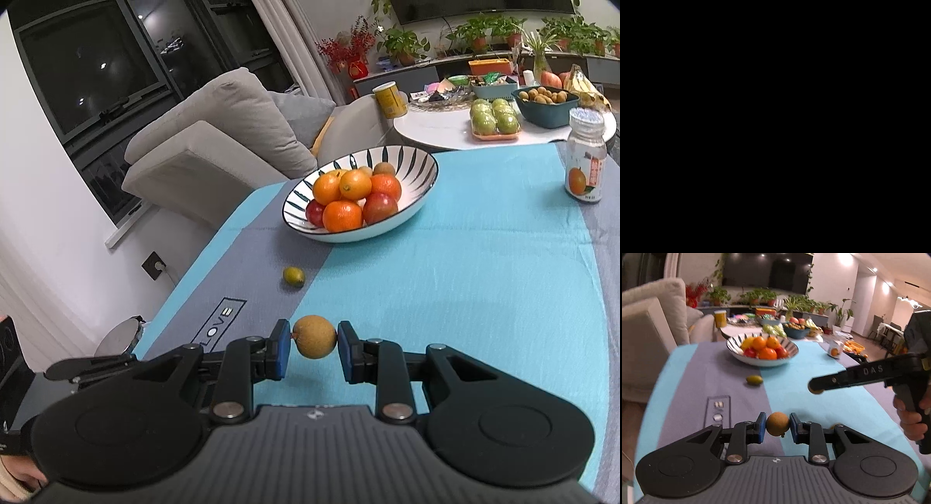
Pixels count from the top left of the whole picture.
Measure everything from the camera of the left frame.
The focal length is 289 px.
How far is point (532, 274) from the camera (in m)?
0.168
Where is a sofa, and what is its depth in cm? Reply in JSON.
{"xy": [216, 128], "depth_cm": 54.9}
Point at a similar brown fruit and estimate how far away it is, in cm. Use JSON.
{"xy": [314, 336], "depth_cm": 13.0}
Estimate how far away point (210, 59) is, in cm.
142.3
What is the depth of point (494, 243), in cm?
20.7
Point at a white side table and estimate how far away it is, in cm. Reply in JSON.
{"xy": [436, 123], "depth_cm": 70.2}
